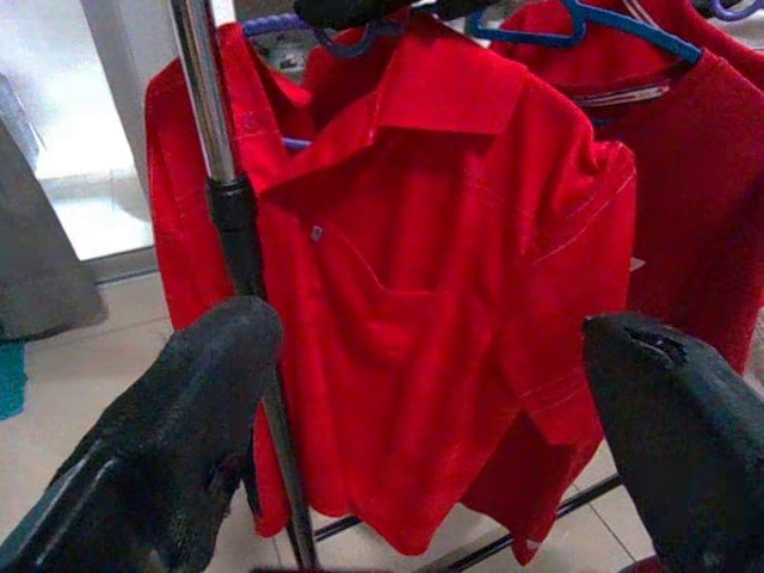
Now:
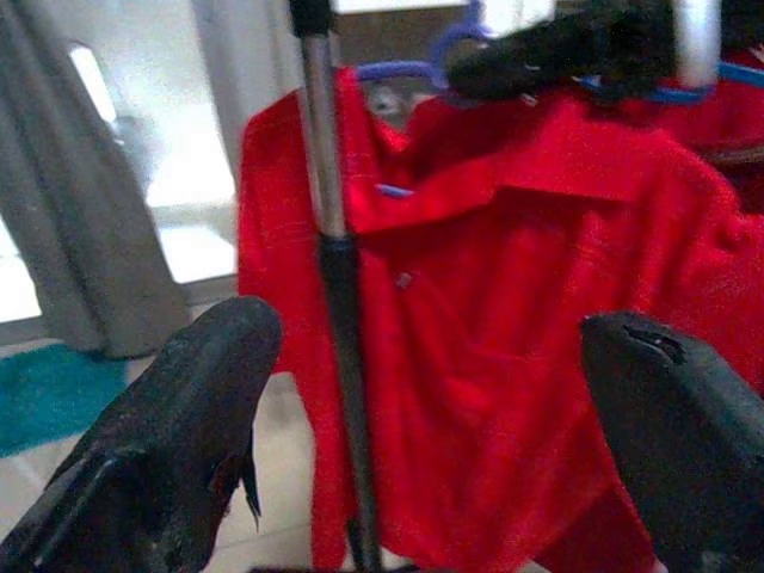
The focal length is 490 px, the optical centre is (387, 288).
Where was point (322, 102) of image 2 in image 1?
[201, 40]
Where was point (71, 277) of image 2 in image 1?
out of view
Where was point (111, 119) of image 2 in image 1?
out of view
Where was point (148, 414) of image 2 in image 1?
on the gripper
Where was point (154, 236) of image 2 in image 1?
[44, 211]
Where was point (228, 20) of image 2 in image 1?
out of view
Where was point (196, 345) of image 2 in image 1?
on the gripper
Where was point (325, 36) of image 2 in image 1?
out of view
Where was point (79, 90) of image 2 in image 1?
out of view
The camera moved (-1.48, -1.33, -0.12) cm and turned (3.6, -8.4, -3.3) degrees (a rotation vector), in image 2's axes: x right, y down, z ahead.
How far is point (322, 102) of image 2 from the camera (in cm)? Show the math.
Same point in image 1: (201, 40)
Lens distortion: small
With the camera's turn undone = (201, 40) rotated by (-3.6, 8.4, 3.3) degrees = (296, 79)
Disparity in x = 296 - 322 = -26 px
Pixels from centre = 296 - 387 = -91 px
Depth = (focal length * move right - pixels from centre * move ahead) / disparity = (490 * (-1.48) - (-91) * (-0.12)) / (-26) = (-725.2 - 10.92) / (-26) = -736.12 / (-26) = 28.3 cm
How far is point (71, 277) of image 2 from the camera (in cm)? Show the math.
Same point in image 1: out of view, so can't triangulate
Depth: about 100.6 cm
